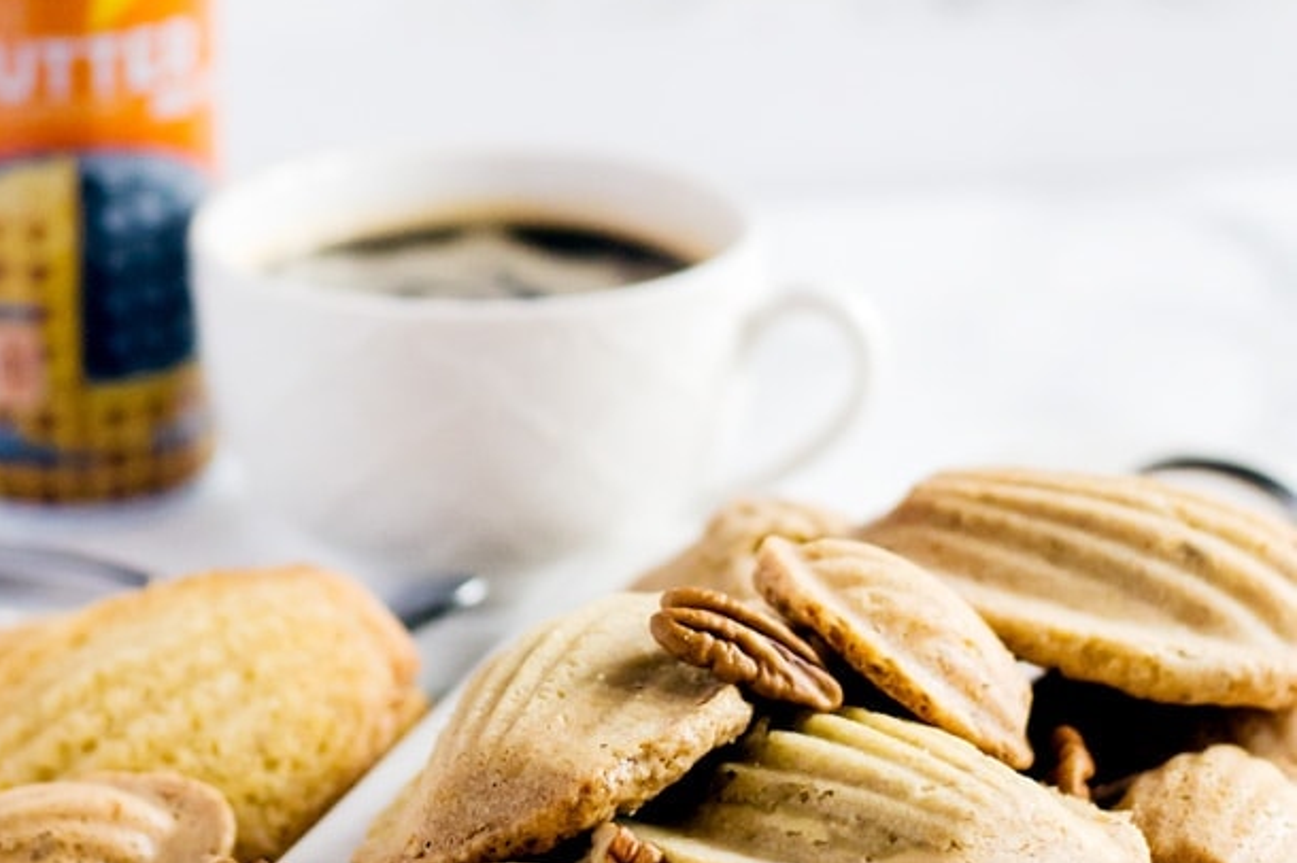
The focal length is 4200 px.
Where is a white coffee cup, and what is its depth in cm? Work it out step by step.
Pixel: (496, 370)
Opposite edges: (205, 349), (868, 377)
Size in the image = sqrt((868 - 205)**2 + (377 - 349)**2) = 664 px
Physical size ~ 10.9 cm
Distance = focal length * physical size / size in the image = 4200 * 10.9 / 664 = 68.9 cm
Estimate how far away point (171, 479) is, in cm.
74.4
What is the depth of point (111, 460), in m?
0.735
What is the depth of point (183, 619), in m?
0.611
